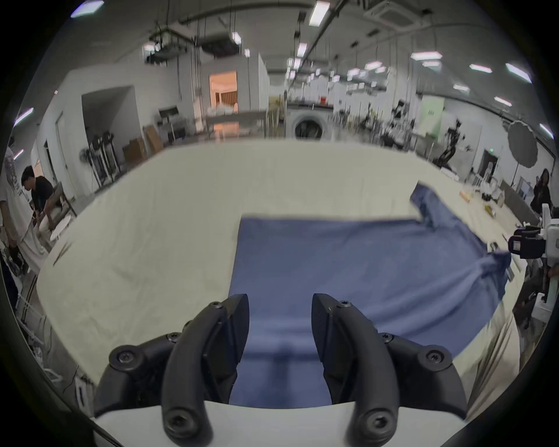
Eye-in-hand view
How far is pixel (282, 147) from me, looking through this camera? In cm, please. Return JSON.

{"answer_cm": 74}

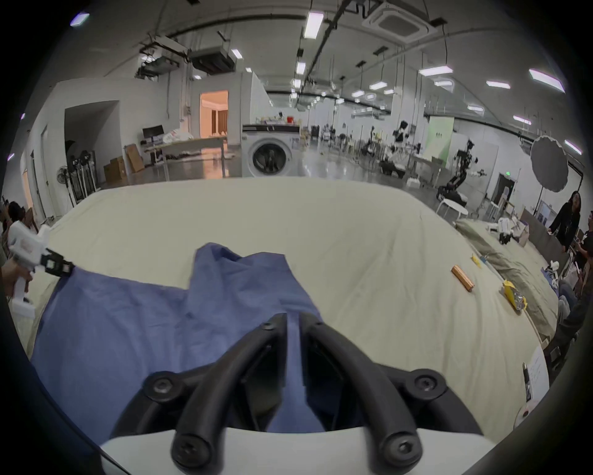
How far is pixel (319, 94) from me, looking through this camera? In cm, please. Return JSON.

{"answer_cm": 565}

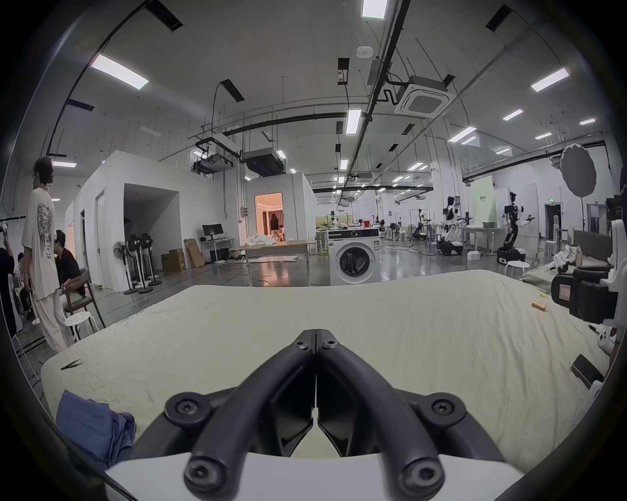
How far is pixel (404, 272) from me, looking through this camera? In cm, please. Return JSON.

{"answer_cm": 317}

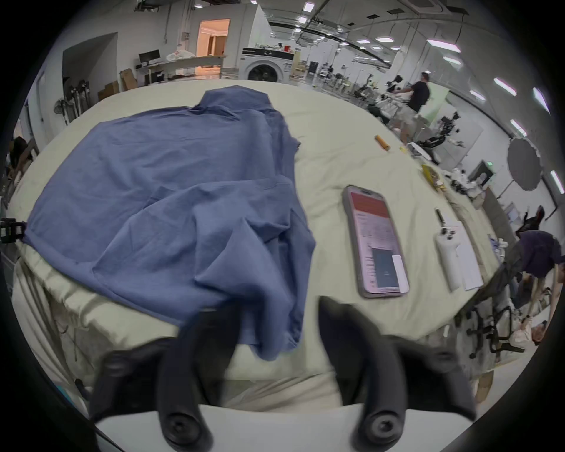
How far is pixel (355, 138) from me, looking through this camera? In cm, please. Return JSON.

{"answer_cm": 41}

